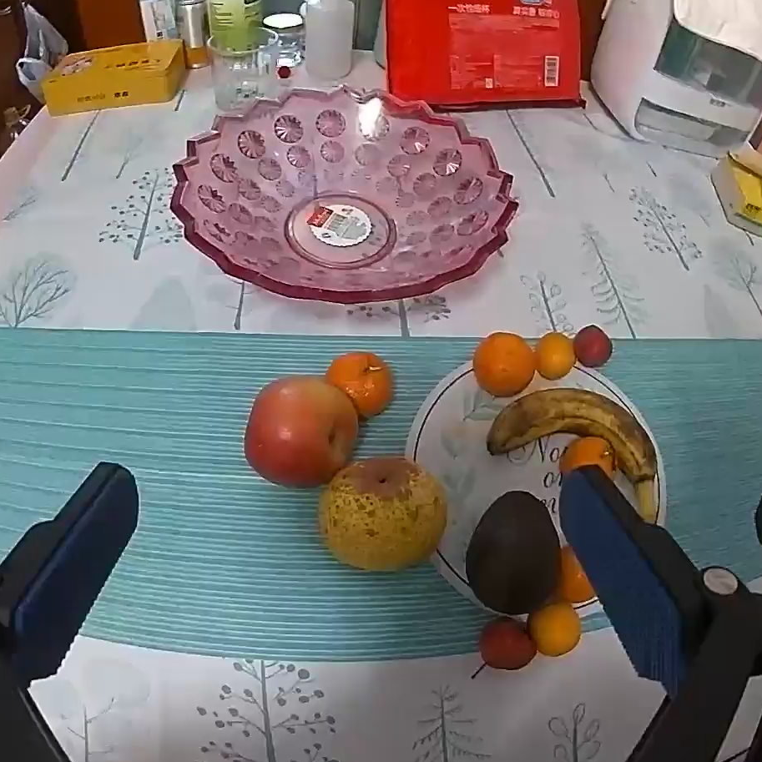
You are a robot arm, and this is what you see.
For someone looking through this camera's viewfinder, is the teal placemat at pixel (227, 567) on their left or right?
left

Sweeping the gripper from the image's left edge toward its right edge, which object does it meet first, the red apple at pixel (301, 431) or the red package at pixel (459, 42)?
the red apple

Which half of the picture (right or left) would you mask so that the yellow box at pixel (138, 73) stays visible?
right

